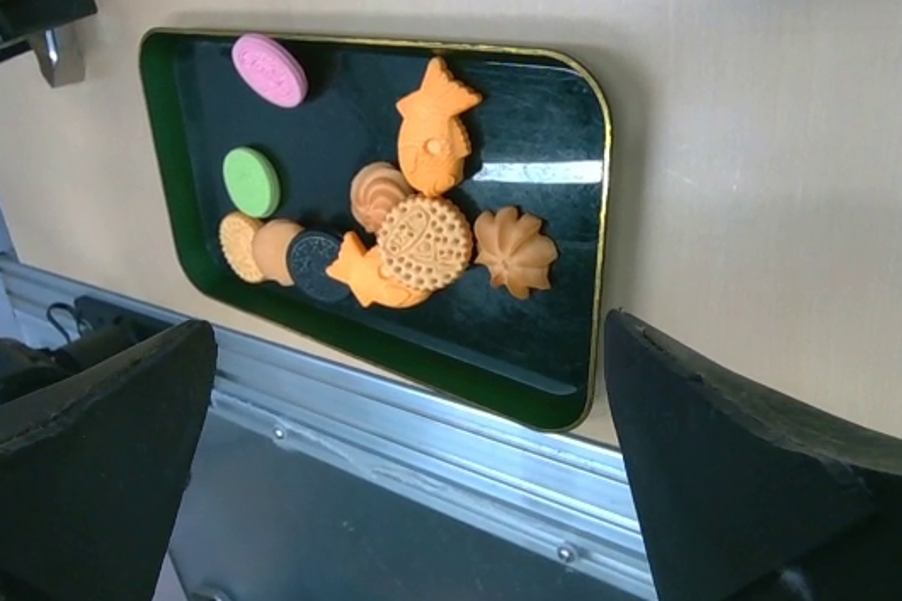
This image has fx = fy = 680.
If the green round were knocked straight sideways toward the closer of the photo's left and right edges, which edge would it head for, left or right? Answer in JSON. Answer: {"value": "left"}
Suppose the green round moved straight down the image without any sideways drift. Would it end up in the right half of the frame? Answer in JSON. Answer: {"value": "no"}
With only a small cloth at hand, which would be harder to cover completely, the green round or the black gold-rimmed tray at 508,356? Answer in JSON. Answer: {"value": "the black gold-rimmed tray"}
Compared with the black gold-rimmed tray at 508,356, is the green round the object that calls for a wider grip from the robot hand? Answer in JSON. Answer: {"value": "no"}
